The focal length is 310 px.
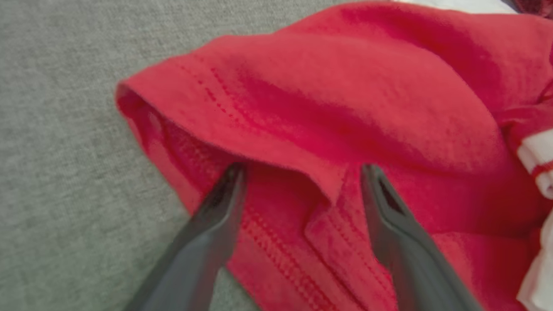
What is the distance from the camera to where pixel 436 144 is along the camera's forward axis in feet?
0.352

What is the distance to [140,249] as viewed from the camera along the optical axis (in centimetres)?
8.5

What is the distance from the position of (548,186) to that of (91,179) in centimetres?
14.9

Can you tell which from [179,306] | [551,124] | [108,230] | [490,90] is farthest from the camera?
[490,90]

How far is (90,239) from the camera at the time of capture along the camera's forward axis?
8.2 cm

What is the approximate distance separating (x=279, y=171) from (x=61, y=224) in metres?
0.063

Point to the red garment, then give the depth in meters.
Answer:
(394, 86), 0.105 meters

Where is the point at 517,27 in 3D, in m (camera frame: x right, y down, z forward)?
(0.110, -0.058, 0.130)

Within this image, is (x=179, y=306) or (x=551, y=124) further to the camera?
(x=551, y=124)

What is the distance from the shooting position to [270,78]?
95 millimetres

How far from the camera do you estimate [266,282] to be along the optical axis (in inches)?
3.69

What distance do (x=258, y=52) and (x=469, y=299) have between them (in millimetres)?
85

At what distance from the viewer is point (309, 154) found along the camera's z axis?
0.102 metres

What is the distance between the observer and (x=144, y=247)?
8.5 cm

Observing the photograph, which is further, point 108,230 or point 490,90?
point 490,90

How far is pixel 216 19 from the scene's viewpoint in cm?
12.3

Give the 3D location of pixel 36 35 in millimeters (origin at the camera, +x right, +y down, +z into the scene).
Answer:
(-74, -37, 96)

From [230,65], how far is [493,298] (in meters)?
0.128
